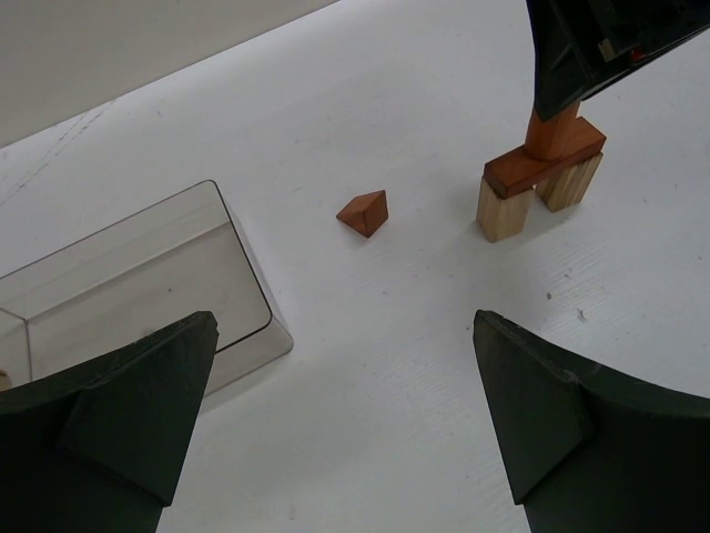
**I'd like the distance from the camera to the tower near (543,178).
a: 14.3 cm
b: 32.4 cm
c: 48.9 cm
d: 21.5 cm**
b

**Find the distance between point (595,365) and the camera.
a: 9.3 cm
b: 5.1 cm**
a

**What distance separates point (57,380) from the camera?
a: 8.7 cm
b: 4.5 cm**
a

